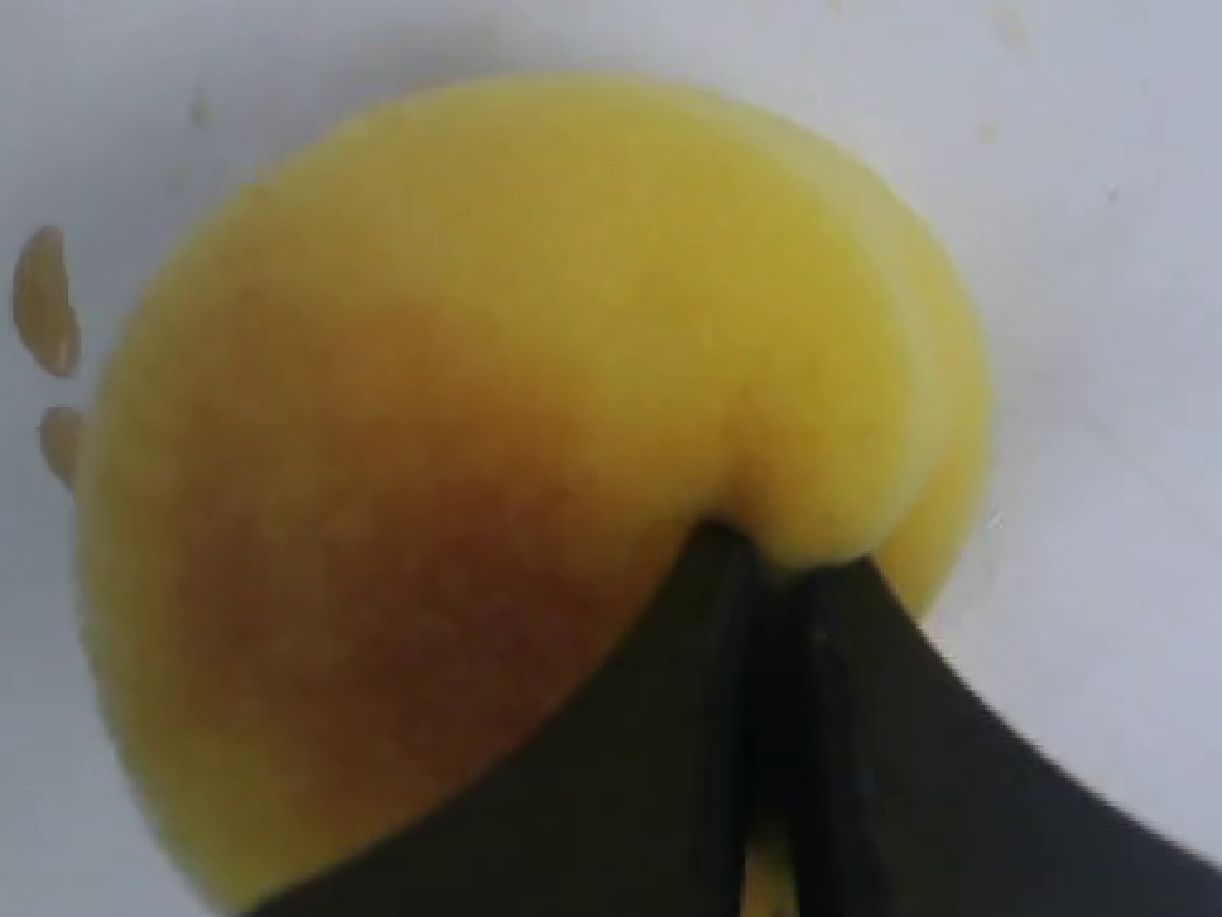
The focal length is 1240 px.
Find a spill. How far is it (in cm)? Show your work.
Position in the image: (44, 317)
Edge pixels: (31, 235), (54, 375)
Size in pixels = sqrt((54 - 31)**2 + (375 - 235)**2) = 142 px
True size ~ 2.0 cm
Distance from the camera = focal length * true size / size in pixels = 1240 * 2.0 / 142 = 17.5 cm
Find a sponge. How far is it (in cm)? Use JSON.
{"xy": [433, 400], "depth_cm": 12.0}
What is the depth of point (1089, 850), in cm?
6.5
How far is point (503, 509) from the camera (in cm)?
11.9
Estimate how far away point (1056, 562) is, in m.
0.16
